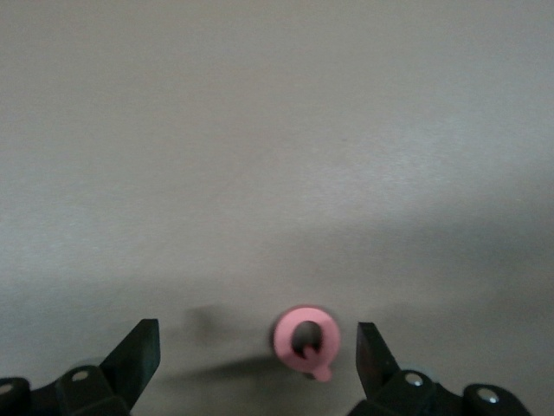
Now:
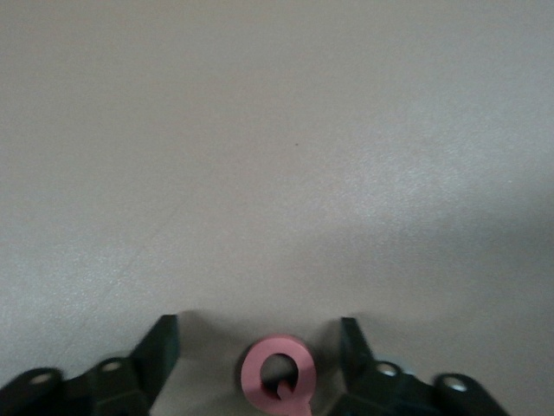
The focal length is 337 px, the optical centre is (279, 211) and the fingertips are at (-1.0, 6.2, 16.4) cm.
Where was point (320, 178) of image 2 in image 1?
[360, 174]
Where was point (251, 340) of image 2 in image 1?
[282, 309]
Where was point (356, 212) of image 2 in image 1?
[386, 208]
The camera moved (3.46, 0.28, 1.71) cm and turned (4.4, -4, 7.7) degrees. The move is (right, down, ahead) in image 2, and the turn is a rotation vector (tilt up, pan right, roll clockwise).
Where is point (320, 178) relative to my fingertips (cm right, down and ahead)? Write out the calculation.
In image 1: (360, 174)
Lens distortion: small
Corrected for the turn = (360, 174) rotated by (-4.4, 4, -7.7) degrees = (381, 187)
Parallax in x = 381 − 320 = 61 px
Pixels from centre = 381 − 279 = 102 px
Depth = (focal length × move right − pixels from centre × move ahead) ÷ parallax = (337 × 3.46 − 102 × 1.71) ÷ 61 = (1166.02 − 174.42) ÷ 61 = 991.6 ÷ 61 = 16.3 cm
Right of the camera = (x − centre x) × depth ÷ focal length = (320 − 279) × 16.3 ÷ 337 = 2.0 cm
Down from the camera = (y − centre y) × depth ÷ focal length = (178 − 211) × 16.3 ÷ 337 = -1.6 cm
Offset = (right, down, depth) − fingertips = (2.0, -1.6, 16.3) − (-1.0, 6.2, 16.4) = (3.0, -7.8, -0.1) cm
If I closed now, would that point be between the fingertips? no
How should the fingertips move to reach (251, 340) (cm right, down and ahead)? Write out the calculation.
In image 1: (282, 309)
Lens distortion: small
Corrected for the turn = (282, 309) rotated by (-4.4, 4, -7.7) degrees = (321, 335)
Parallax in x = 321 − 251 = 70 px
Pixels from centre = 321 − 279 = 42 px
Depth = (focal length × move right − pixels from centre × move ahead) ÷ parallax = (337 × 3.46 − 42 × 1.71) ÷ 70 = (1166.02 − 71.82) ÷ 70 = 1094.2 ÷ 70 = 15.6 cm
Right of the camera = (x − centre x) × depth ÷ focal length = (251 − 279) × 15.6 ÷ 337 = -1.3 cm
Down from the camera = (y − centre y) × depth ÷ focal length = (340 − 211) × 15.6 ÷ 337 = 6.0 cm
Offset = (right, down, depth) − fingertips = (-1.3, 6.0, 15.6) − (-1.0, 6.2, 16.4) = (-0.3, -0.2, -0.8) cm
If I closed now, would that point be between the fingertips? yes
